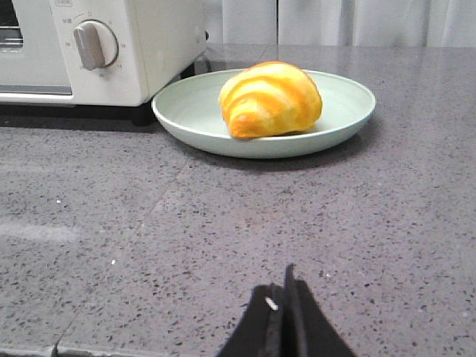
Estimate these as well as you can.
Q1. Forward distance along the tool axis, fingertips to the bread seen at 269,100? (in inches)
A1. It's 8.6 in.

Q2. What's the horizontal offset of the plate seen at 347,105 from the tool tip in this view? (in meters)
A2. 0.065 m to the right.

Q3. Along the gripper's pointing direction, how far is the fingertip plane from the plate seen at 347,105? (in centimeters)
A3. Roughly 32.2 cm.

